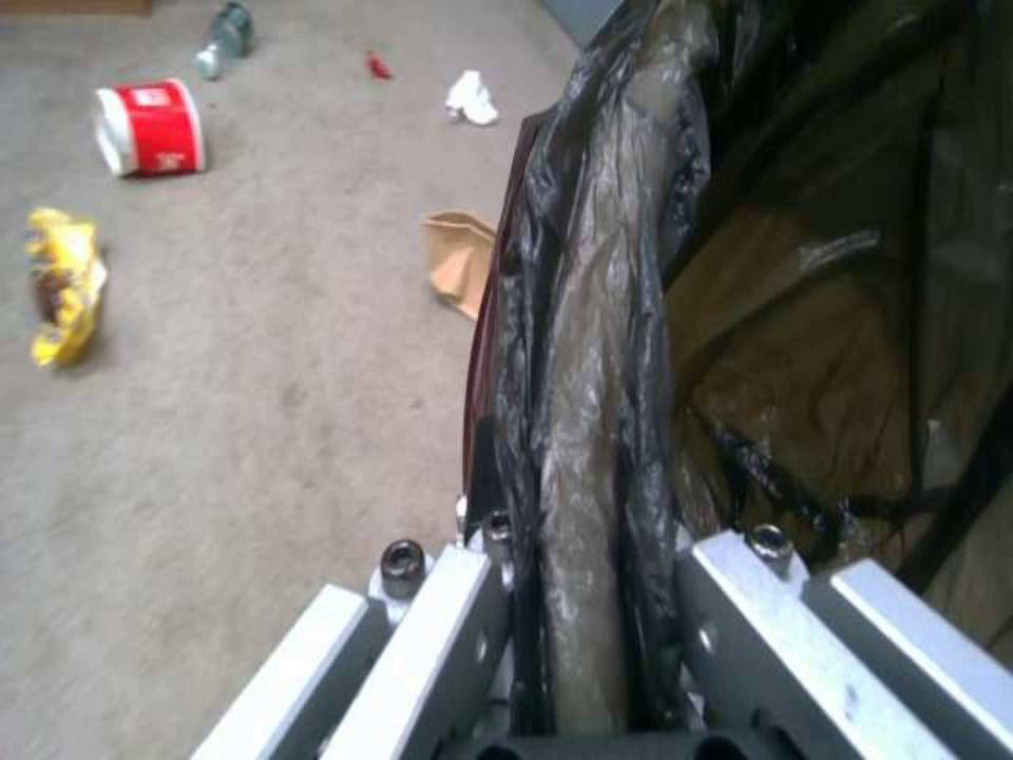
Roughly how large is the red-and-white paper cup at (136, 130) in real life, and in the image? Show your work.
Real size ≈ 15.3 cm
Opposite edges: (95, 136), (200, 123)
Apparent size = √((200 - 95)² + (136 - 123)²) = 106 px
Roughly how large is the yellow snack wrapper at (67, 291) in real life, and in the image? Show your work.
Real size ≈ 16.5 cm
Opposite edges: (64, 213), (71, 361)
Apparent size = √((71 - 64)² + (361 - 213)²) = 148 px
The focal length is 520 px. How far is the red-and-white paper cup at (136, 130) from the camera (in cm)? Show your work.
Distance from the camera = focal length · real size / apparent size = 520 · 15.3 / 106 = 75.1 cm
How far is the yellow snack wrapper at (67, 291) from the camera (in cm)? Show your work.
Distance from the camera = focal length · real size / apparent size = 520 · 16.5 / 148 = 58.0 cm
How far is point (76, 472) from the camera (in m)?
0.459
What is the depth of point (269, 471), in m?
0.483
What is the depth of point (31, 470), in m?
0.455
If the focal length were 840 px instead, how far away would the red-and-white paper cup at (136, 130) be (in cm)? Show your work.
Distance from the camera = focal length · real size / apparent size = 840 · 15.3 / 106 = 121.2 cm
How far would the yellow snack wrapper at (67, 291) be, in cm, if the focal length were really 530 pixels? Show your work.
Distance from the camera = focal length · real size / apparent size = 530 · 16.5 / 148 = 59.1 cm
